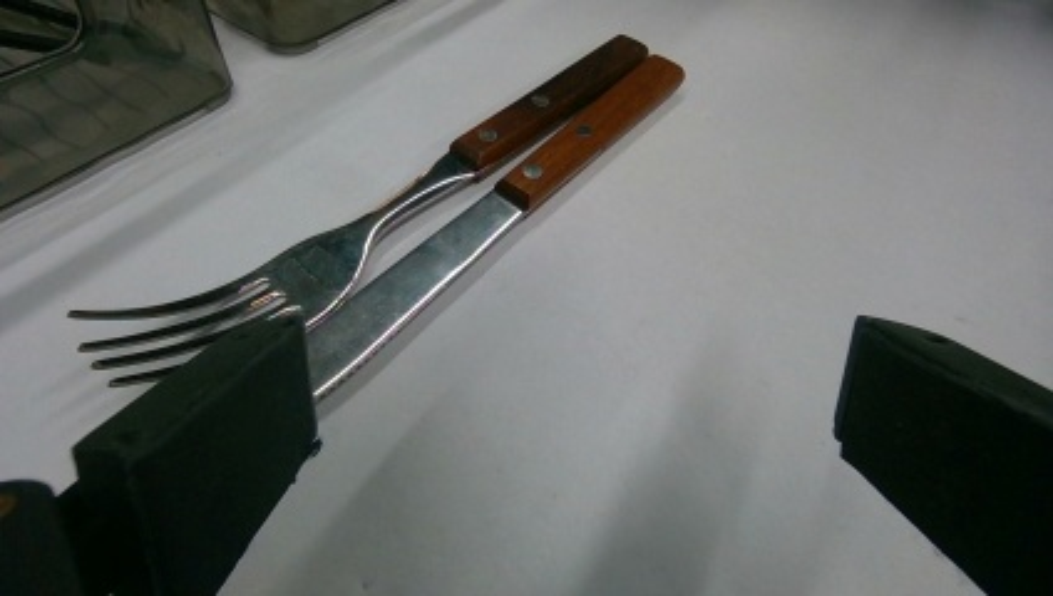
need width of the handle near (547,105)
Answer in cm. Approximately 1.4 cm.
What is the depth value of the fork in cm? Approximately 13.6 cm.
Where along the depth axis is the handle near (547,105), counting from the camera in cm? Approximately 17.8 cm.
